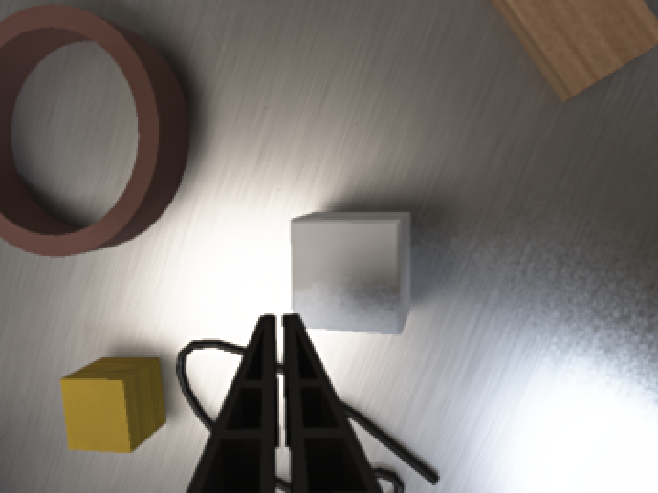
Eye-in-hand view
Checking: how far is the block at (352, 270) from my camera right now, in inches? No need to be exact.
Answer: 7 inches
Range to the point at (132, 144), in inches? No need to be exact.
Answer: 9 inches
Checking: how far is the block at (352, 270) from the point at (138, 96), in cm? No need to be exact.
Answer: 9 centimeters
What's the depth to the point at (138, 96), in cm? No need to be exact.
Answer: 19 centimeters
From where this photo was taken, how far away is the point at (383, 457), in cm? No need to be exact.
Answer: 22 centimeters
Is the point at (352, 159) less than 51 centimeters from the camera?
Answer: yep
